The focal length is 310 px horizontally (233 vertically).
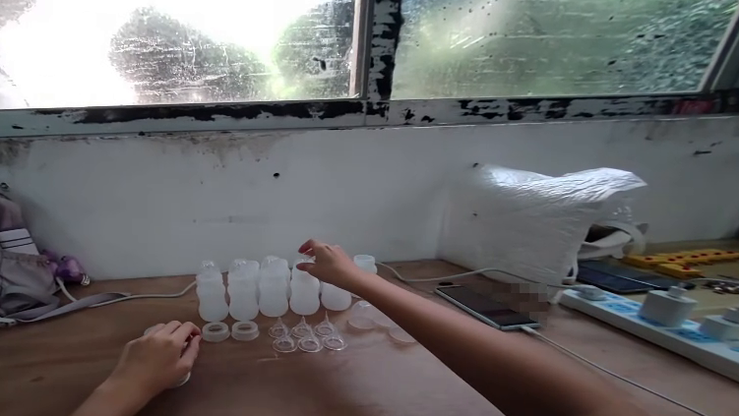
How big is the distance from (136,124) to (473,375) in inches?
29.60

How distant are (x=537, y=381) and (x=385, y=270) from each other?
524 mm

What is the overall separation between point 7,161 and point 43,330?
44.8 cm

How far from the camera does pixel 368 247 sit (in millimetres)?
822

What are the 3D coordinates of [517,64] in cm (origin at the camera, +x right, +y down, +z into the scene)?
(30.0, -42.0, 96.2)

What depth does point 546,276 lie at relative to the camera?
67.6cm

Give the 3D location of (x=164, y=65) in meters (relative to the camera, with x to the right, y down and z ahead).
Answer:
(-0.399, -0.383, 0.584)

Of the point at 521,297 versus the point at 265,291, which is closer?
the point at 265,291

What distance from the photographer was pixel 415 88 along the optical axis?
85.4 cm

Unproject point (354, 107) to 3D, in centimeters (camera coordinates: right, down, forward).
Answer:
(-4.3, -28.3, 75.9)

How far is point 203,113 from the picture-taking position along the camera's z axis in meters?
0.618

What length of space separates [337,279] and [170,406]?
0.273 meters

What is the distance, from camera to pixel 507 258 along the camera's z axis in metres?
0.737

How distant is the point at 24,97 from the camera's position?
7.637ft

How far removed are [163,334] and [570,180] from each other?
28.29 inches

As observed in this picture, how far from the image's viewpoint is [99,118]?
1.747ft

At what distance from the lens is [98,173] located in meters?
0.517

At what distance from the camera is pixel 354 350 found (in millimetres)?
435

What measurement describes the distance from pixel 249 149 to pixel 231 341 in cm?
49.0
